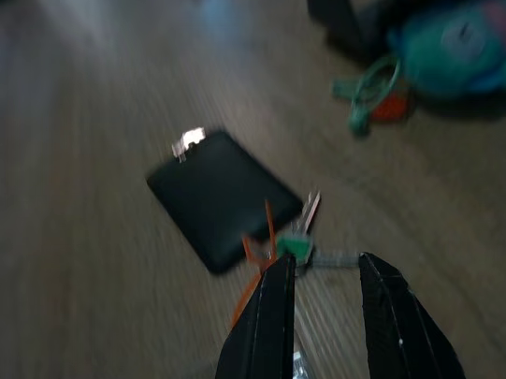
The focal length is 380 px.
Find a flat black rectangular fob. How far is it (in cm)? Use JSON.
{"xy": [223, 198], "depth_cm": 23.5}
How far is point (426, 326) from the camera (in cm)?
7.9
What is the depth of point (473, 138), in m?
0.212
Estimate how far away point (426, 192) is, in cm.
20.3
